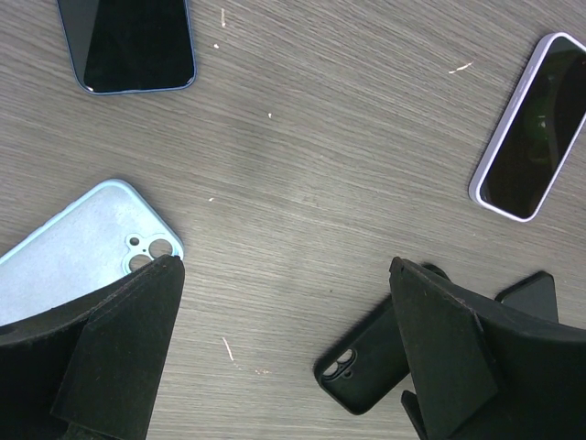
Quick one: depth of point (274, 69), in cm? That's 24.6 cm.
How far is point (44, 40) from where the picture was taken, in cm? About 20.7 cm from the camera.
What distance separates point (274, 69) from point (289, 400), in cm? About 27.7 cm apart.
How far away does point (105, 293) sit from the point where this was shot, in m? That's 0.102 m.
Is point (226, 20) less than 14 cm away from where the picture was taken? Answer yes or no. No
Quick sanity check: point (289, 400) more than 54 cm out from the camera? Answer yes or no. No
